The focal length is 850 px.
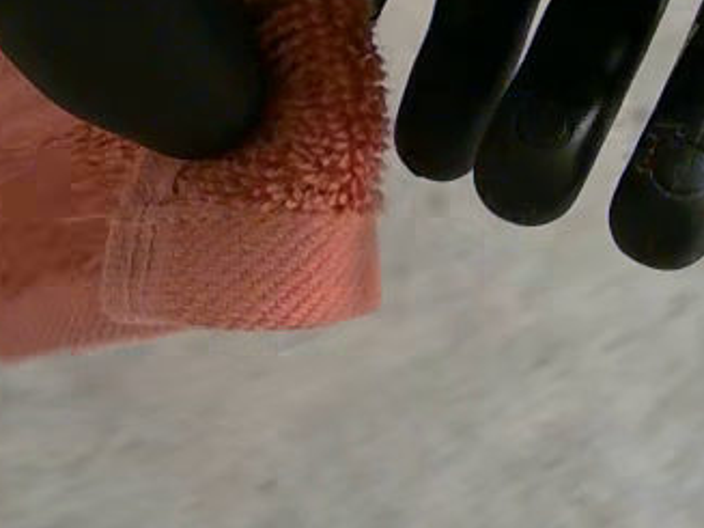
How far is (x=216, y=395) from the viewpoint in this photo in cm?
53.9

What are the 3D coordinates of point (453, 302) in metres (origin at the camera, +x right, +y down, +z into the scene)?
(0.071, 0.027, 0.591)

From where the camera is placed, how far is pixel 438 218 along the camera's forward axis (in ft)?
1.926

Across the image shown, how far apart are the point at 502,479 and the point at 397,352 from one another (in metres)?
0.124

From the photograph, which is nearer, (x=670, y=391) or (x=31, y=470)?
(x=31, y=470)

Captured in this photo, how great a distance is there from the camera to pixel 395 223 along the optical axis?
22.86 inches

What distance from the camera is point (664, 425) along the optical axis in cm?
65.1

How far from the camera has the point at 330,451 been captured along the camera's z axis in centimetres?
56.3

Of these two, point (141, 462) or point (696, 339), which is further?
point (696, 339)

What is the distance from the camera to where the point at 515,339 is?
1.989ft

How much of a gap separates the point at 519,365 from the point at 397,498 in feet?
0.421

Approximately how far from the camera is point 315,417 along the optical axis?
1.835ft

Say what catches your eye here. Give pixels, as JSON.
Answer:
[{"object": "towel", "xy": [7, 231]}]

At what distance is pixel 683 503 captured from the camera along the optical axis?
656mm

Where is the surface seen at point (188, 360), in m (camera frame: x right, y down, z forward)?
(-0.100, 0.060, 0.533)

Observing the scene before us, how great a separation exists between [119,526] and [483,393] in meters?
0.253

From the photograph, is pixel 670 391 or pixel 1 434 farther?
pixel 670 391

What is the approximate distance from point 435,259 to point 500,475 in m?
0.161
